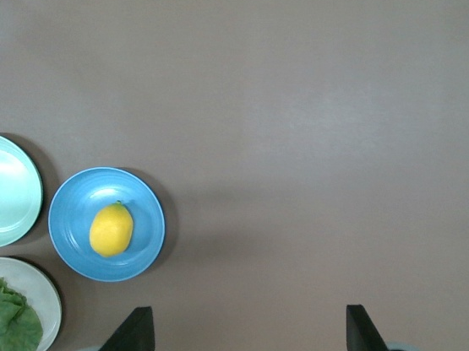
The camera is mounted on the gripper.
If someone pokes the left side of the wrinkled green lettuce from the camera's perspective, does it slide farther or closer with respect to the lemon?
Closer

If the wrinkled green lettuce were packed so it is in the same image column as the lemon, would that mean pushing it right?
Yes

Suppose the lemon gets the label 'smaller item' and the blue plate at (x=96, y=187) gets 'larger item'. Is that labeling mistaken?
No

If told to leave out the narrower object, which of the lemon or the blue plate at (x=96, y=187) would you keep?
The blue plate

